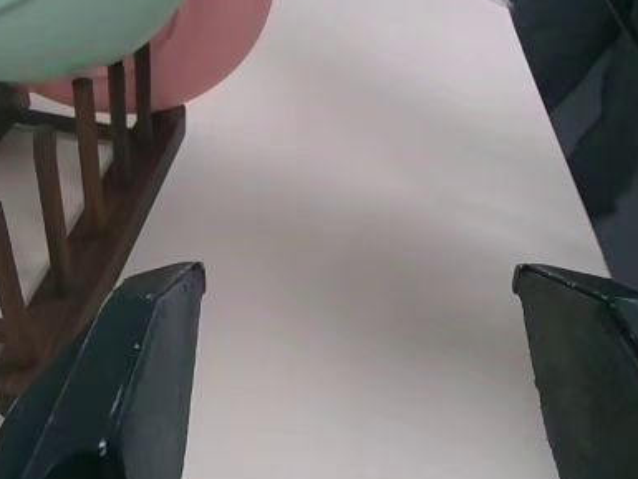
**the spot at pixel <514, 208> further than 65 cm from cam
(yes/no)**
No.

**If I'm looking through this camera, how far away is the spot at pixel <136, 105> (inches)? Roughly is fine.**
13 in.

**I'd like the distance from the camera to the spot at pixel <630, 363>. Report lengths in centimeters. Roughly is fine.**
7 cm.

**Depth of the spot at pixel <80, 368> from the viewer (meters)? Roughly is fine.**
0.07 m.

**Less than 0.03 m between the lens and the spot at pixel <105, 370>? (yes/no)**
No.

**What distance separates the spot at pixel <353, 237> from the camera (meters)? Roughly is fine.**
0.33 m.

